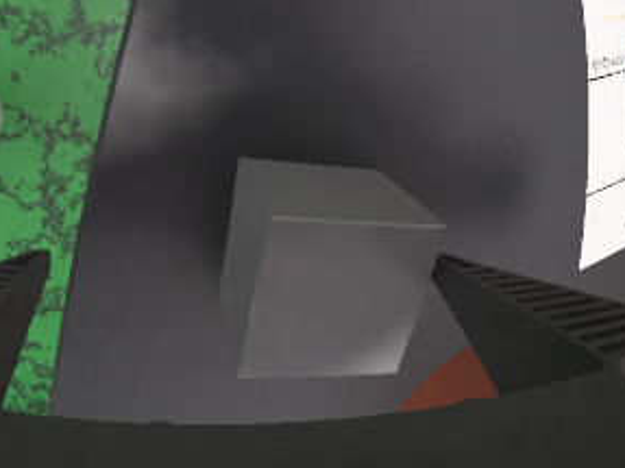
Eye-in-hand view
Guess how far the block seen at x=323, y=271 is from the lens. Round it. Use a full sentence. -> The distance from the camera to the block seen at x=323, y=271 is 11 cm.
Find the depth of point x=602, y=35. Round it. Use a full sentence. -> Measured from the camera, point x=602, y=35 is 15 cm away.
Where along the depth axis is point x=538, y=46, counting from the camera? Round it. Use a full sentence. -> The photo places point x=538, y=46 at a depth of 15 cm.
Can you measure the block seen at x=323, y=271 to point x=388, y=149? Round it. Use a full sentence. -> The distance separating the block seen at x=323, y=271 and point x=388, y=149 is roughly 5 cm.
